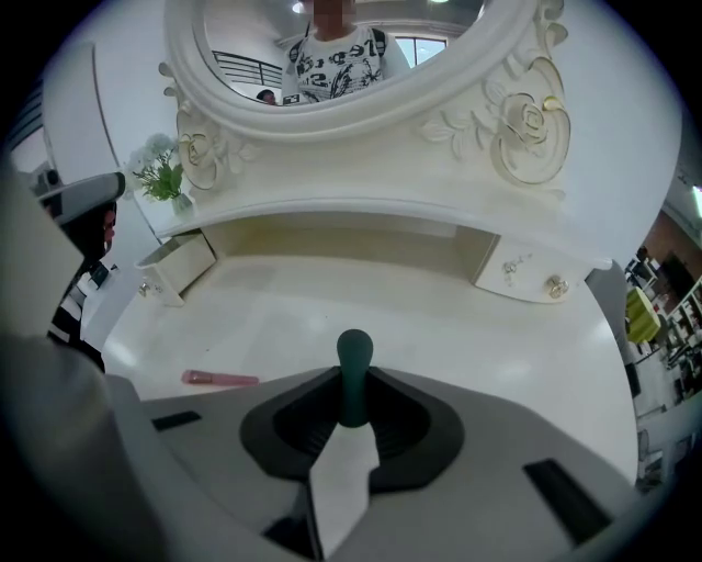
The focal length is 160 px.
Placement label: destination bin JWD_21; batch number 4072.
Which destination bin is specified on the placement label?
Bin JWD_21
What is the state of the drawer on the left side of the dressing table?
It is open.
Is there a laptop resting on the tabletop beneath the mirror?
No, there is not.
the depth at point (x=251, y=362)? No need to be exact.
13 cm
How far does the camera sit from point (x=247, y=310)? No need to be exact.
17 cm
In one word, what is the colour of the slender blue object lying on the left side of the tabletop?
Pink
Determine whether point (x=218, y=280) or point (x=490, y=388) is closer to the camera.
point (x=490, y=388)
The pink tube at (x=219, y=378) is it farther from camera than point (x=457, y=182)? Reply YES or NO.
NO
